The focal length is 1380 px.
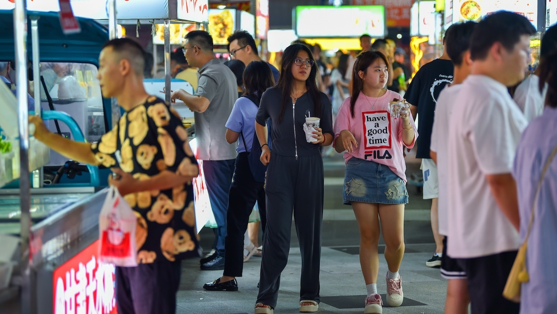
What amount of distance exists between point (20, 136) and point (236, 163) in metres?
6.11

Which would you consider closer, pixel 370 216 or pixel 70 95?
pixel 370 216

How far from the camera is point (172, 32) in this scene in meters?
24.6

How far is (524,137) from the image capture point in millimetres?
5160

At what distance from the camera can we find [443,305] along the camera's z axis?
1040cm

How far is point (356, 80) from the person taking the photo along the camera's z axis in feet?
33.8

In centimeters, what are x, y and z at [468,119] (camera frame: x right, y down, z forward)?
(75, -15, 542)

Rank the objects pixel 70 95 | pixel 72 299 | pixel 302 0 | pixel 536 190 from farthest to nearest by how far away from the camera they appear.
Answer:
pixel 302 0
pixel 70 95
pixel 72 299
pixel 536 190

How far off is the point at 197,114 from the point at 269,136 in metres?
2.82

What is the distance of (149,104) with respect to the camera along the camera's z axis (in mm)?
6039

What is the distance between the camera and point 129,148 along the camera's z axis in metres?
6.07

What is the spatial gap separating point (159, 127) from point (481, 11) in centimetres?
1068

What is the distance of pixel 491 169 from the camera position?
210 inches

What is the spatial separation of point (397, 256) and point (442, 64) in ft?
7.10

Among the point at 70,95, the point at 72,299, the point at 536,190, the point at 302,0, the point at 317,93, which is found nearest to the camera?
the point at 536,190

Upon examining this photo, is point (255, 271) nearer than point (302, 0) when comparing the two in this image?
Yes

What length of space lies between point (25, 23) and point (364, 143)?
476cm

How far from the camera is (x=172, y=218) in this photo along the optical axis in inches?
239

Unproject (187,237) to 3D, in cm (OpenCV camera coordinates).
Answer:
(-40, 36, 612)

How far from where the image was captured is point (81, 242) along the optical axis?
21.9 feet

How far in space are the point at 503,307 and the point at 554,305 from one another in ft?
2.59

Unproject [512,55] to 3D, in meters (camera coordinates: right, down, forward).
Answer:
(0.95, -0.41, 5.58)

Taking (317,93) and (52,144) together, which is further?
(317,93)
